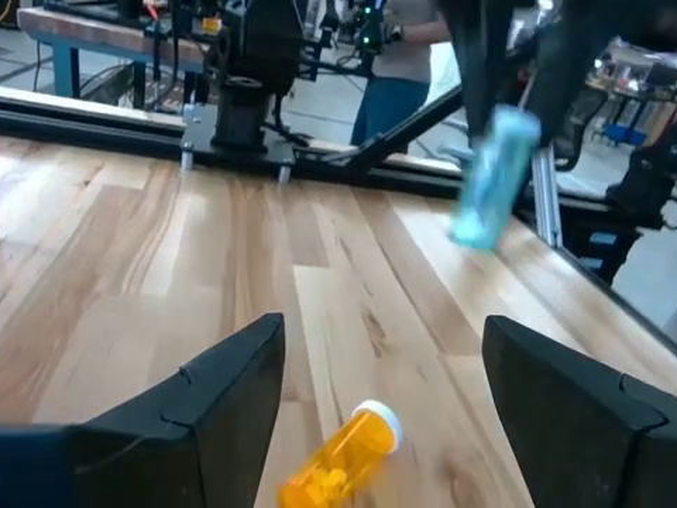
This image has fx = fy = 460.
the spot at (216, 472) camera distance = 0.064 m
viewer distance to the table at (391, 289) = 0.372 m
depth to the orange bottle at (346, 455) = 0.208 m
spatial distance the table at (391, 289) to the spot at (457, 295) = 0.060 m
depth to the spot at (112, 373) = 0.239 m
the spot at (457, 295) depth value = 0.385 m
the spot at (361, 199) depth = 0.539 m
